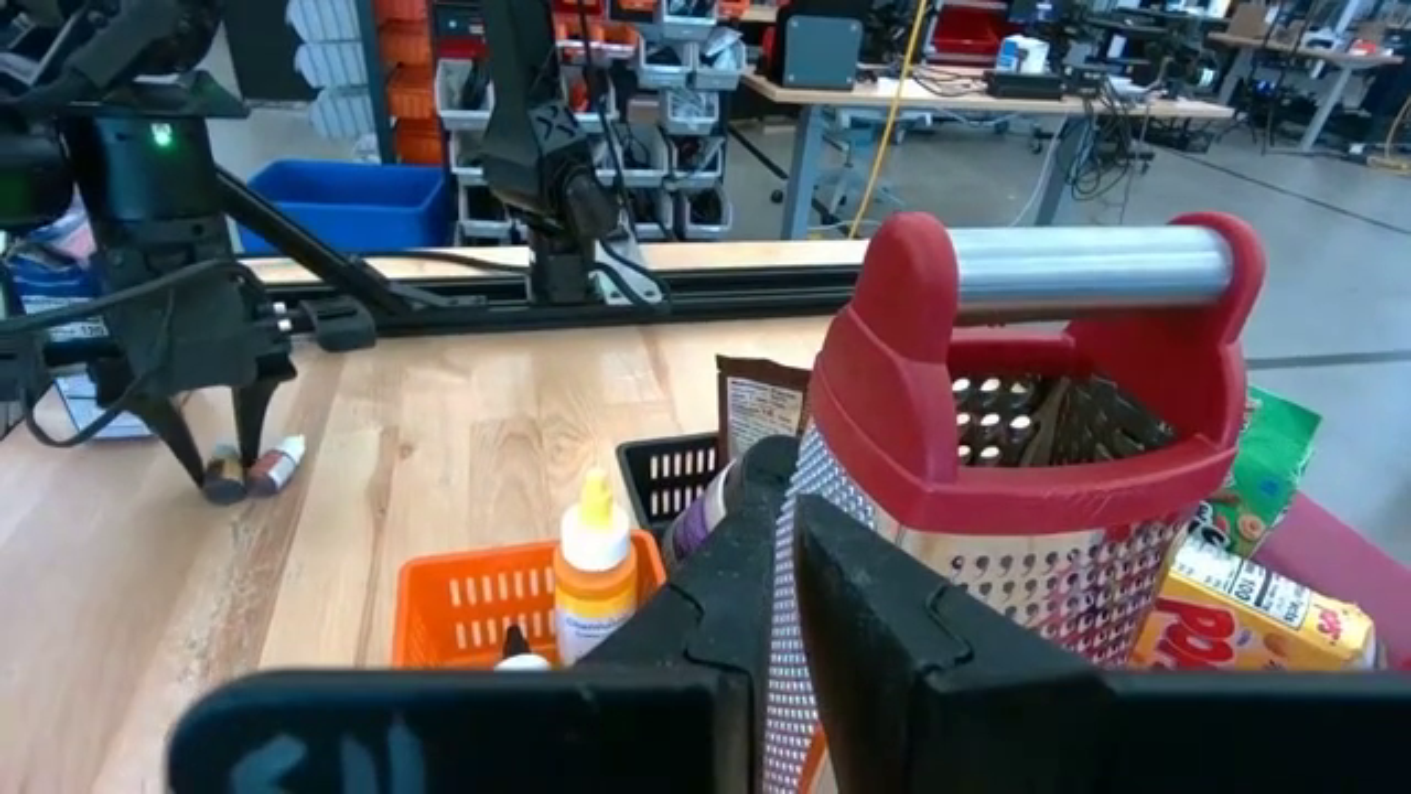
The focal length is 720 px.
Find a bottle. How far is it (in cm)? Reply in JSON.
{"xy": [596, 554], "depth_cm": 28.1}
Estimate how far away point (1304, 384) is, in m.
2.386
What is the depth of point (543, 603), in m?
0.337
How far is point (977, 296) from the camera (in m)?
0.175
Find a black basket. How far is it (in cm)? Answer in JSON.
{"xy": [669, 464], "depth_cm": 40.9}
